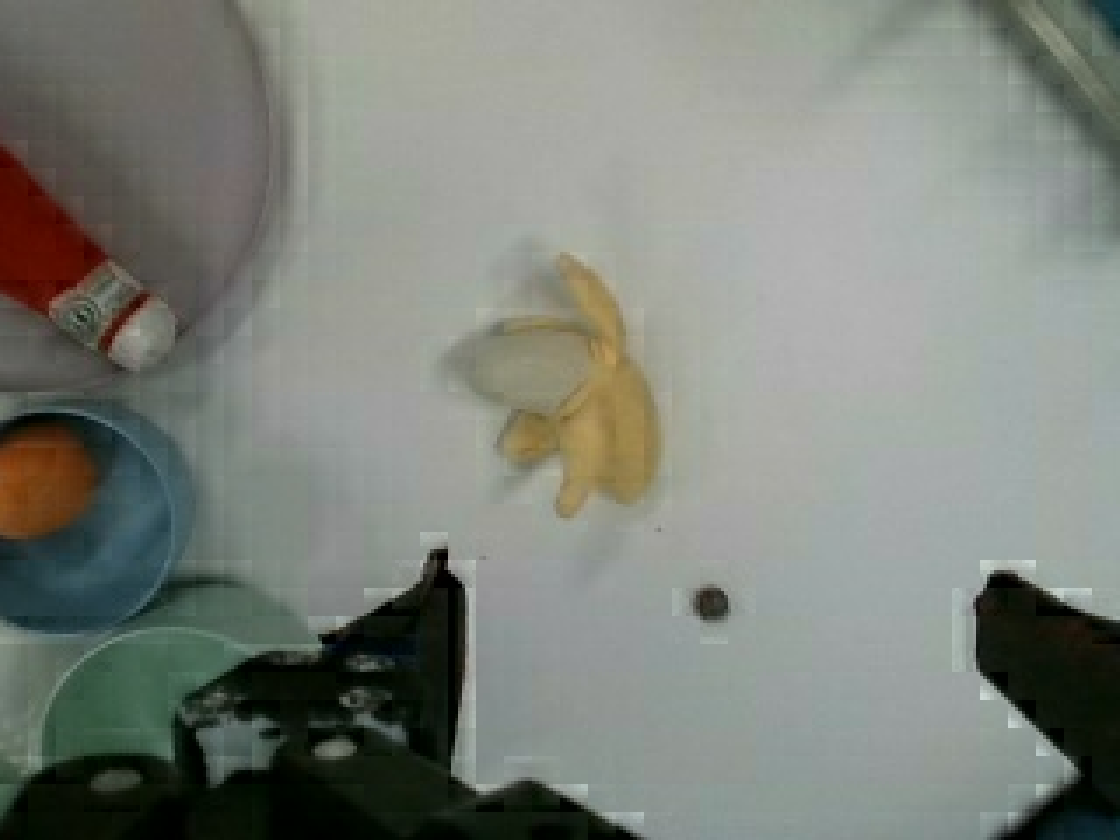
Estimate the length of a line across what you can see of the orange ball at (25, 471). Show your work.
Physical size: about 4.6 cm
Edge pixels: (7, 434), (55, 531)
Size in the image = sqrt((55 - 7)^2 + (531 - 434)^2) = 108 px
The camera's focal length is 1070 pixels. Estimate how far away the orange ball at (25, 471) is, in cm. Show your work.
Depth = focal length * physical size / size in the image = 1070 * 4.6 / 108 = 45.6 cm
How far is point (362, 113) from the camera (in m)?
0.53
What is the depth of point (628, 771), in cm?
52.0
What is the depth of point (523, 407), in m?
0.52
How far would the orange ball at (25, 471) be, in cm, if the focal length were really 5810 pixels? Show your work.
Depth = focal length * physical size / size in the image = 5810 * 4.6 / 108 = 247.5 cm
